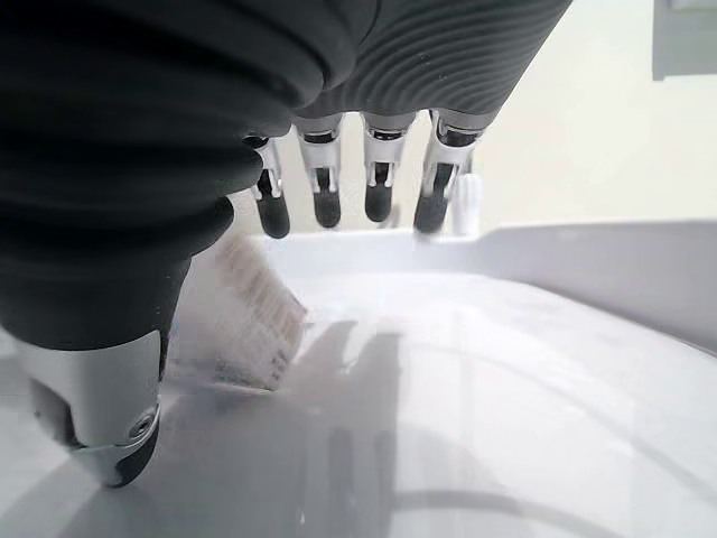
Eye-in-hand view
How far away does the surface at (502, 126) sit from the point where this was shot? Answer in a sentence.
The surface at (502, 126) lies at roughly 53.7 centimetres from the camera.
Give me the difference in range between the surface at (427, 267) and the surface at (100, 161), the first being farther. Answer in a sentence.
Measured from the camera, the surface at (427, 267) sits behind the surface at (100, 161) by 33.1 centimetres.
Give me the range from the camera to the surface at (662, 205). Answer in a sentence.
The range from the camera to the surface at (662, 205) is 53.0 centimetres.
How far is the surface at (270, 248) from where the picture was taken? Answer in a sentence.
The surface at (270, 248) has a depth from the camera of 41.3 centimetres.
